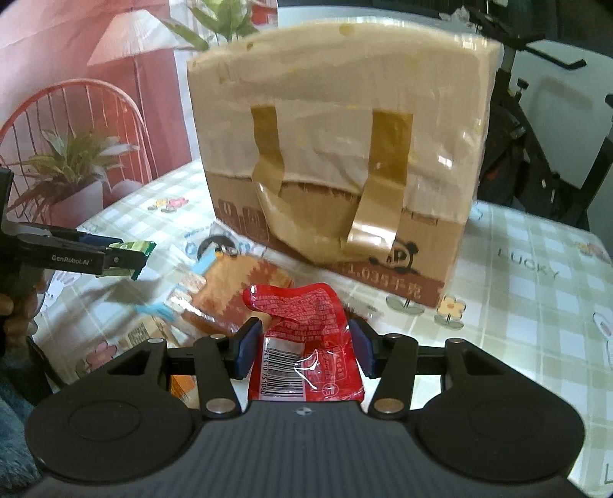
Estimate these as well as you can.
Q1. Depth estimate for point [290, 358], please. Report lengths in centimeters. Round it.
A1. 13 cm.

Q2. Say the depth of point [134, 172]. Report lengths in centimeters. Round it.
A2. 57 cm.

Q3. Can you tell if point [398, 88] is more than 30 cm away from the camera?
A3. No.

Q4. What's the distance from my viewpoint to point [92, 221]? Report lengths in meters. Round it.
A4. 0.45 m.

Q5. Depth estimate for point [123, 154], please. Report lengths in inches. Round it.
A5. 21 in.

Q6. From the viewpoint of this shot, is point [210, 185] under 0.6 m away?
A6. Yes.

